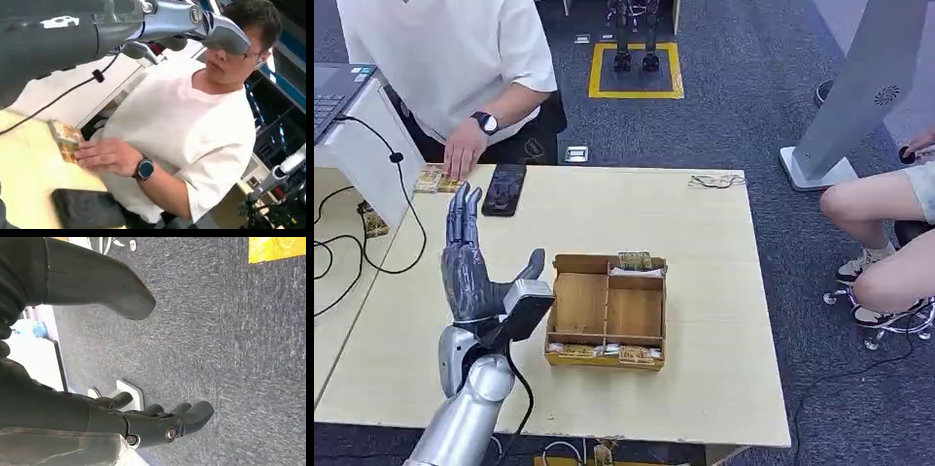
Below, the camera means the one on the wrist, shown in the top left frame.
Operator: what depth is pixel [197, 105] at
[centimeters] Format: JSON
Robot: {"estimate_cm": 66.9}
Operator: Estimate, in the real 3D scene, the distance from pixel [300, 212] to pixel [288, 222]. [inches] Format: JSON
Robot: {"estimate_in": 4.3}
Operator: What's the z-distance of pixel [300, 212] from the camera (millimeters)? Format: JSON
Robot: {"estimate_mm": 1765}
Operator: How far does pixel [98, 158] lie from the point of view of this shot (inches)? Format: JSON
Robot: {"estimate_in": 22.7}
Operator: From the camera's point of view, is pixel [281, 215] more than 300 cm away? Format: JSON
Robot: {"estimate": false}
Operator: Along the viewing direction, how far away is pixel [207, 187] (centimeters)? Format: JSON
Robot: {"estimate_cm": 65.0}
